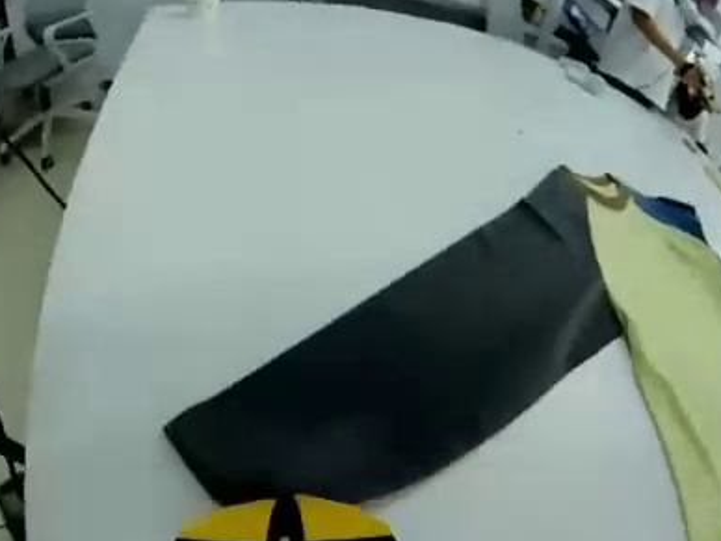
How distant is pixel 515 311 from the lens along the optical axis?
0.851ft

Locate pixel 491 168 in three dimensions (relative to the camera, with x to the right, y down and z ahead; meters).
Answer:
(0.137, -0.106, 0.383)

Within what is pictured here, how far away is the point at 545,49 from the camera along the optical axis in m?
2.06

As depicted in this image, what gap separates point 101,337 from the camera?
17.9 centimetres

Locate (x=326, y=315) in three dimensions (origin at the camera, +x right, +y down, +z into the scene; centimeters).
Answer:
(-1.9, 2.5, 22.3)

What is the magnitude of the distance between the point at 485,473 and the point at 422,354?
0.249ft

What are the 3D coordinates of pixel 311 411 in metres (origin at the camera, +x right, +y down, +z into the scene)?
(-0.022, 0.068, 0.181)

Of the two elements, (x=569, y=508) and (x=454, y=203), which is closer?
(x=569, y=508)

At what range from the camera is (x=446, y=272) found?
266 millimetres

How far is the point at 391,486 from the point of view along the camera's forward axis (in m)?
0.17

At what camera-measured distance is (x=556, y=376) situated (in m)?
0.23

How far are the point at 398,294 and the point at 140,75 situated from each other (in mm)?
410

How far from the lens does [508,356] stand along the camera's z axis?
23.3 cm

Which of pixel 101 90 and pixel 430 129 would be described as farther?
pixel 101 90

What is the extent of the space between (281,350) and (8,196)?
1.78m

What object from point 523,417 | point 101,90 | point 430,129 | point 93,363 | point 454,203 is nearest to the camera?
point 93,363

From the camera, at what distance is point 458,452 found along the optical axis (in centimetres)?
18.6

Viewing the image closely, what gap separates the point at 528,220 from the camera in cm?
33.3

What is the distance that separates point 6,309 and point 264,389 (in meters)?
1.28

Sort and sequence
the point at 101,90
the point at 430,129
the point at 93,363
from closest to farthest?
the point at 93,363, the point at 430,129, the point at 101,90

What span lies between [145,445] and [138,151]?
0.25 meters

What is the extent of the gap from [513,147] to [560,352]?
0.905 feet

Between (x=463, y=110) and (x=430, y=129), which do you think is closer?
(x=430, y=129)
